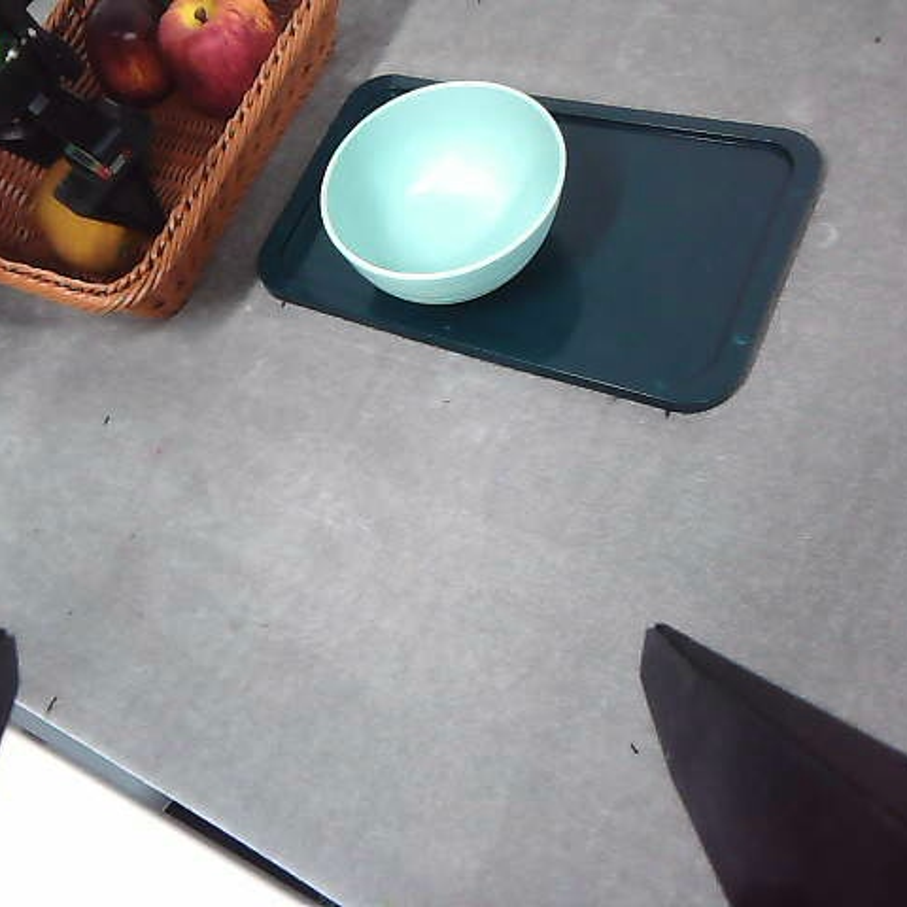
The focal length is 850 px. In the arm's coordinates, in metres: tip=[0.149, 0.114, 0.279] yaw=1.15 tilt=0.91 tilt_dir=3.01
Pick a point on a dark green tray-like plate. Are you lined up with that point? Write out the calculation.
Dark green tray-like plate: pixel (643, 303)
Spot straight below the gripper: (554, 819)
Gap right in the picture ≈ 0.072 m
Gap up in the picture ≈ 0.231 m
Picture right, in the arm's axes = (cos(yaw), sin(yaw)) = (cos(1.15), sin(1.15)) = (0.408, 0.913)
Picture up, in the arm's axes = (-sin(yaw), cos(yaw)) = (-0.913, 0.408)
Move = gap right × picture right + gap up × picture up = 0.072 × (0.408, 0.913) + 0.231 × (-0.913, 0.408) = (-0.182, 0.160) m
New position = tip + move = (0.149, 0.114) + (-0.182, 0.160) = (-0.033, 0.274) m
Length of the move = √((-0.182)² + 0.160²) = 0.242 m
Lined up (within 0.02 m)? 0.242 ≥ 0.02, so no
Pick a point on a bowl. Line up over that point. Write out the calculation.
Bowl: pixel (441, 188)
Spot straight below the gripper: (554, 819)
Gap right in the picture ≈ -0.019 m
Gap up in the picture ≈ 0.319 m
Picture right, in the arm's axes = (cos(yaw), sin(yaw)) = (cos(1.15), sin(1.15)) = (0.408, 0.913)
Picture up, in the arm's axes = (-sin(yaw), cos(yaw)) = (-0.913, 0.408)
Move = gap right × picture right + gap up × picture up = -0.019 × (0.408, 0.913) + 0.319 × (-0.913, 0.408) = (-0.299, 0.113) m
New position = tip + move = (0.149, 0.114) + (-0.299, 0.113) = (-0.150, 0.227) m
Length of the move = √((-0.299)² + 0.113²) = 0.320 m
Lined up already (within 0.02 m)? 0.320 ≥ 0.02, so no
